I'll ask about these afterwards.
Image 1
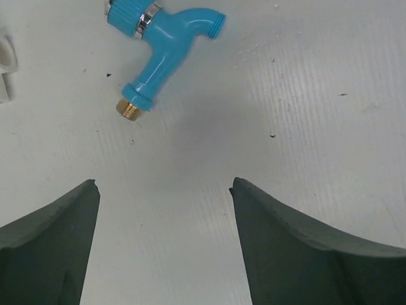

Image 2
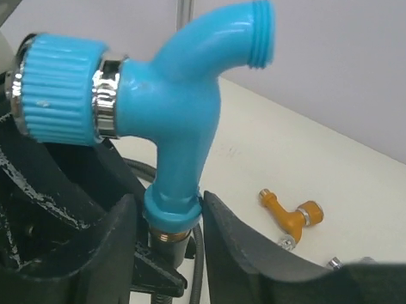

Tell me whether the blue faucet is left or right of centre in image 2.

Left

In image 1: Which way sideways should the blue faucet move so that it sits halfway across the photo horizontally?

Right

